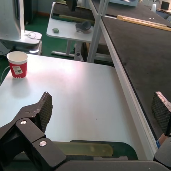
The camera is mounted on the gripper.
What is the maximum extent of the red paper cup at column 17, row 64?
~12.1 cm.
